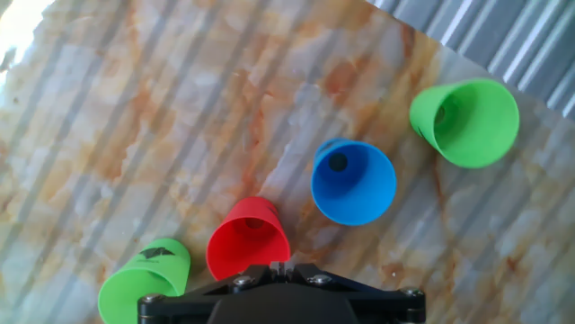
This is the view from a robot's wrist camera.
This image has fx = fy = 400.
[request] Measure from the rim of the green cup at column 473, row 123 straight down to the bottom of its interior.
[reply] 3.6 inches
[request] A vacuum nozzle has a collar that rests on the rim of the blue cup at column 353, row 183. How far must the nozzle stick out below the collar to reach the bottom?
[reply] 3.6 inches
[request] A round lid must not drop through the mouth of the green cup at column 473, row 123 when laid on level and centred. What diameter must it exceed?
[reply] 2.8 inches
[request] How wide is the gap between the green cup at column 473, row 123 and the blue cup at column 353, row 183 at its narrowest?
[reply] 1.4 inches
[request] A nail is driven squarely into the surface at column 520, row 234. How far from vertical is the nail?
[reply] 0°
